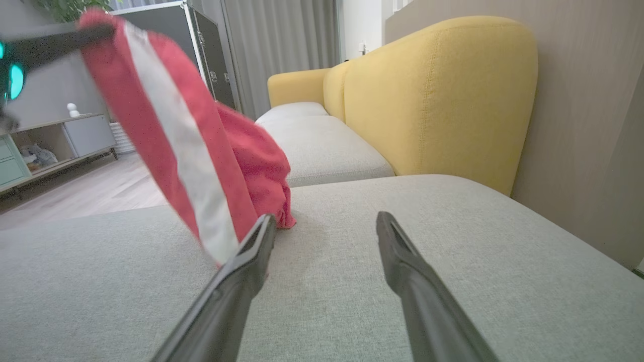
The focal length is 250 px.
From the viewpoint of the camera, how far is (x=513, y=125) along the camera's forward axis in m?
0.608

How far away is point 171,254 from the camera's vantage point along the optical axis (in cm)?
30.9

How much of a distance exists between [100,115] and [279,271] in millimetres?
3170

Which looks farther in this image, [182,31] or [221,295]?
[182,31]

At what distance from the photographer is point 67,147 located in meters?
2.072

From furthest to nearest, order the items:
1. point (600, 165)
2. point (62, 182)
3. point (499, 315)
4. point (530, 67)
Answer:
1. point (62, 182)
2. point (530, 67)
3. point (600, 165)
4. point (499, 315)

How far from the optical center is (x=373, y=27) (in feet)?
5.923

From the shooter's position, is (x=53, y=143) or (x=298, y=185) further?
(x=53, y=143)

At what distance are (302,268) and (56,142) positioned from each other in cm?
295.3

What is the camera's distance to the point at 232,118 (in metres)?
0.290

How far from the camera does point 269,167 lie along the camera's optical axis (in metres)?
0.311

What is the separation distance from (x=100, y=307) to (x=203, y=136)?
20.4 cm

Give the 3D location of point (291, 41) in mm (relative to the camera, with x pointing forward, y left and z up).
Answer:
(3209, 410, 2093)

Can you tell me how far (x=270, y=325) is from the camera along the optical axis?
215mm

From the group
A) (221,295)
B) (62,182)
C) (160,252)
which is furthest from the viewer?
(62,182)

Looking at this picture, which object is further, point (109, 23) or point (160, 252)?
point (160, 252)

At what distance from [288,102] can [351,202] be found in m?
2.600

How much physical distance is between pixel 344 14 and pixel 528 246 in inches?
127.08

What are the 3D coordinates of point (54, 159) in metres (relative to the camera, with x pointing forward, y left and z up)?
(2.042, 2.324, 0.362)

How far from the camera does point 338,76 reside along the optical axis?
168.1 centimetres

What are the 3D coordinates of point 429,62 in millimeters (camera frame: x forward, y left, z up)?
(565, -247, 321)

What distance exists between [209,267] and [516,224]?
394mm

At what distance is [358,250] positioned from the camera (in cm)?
29.2
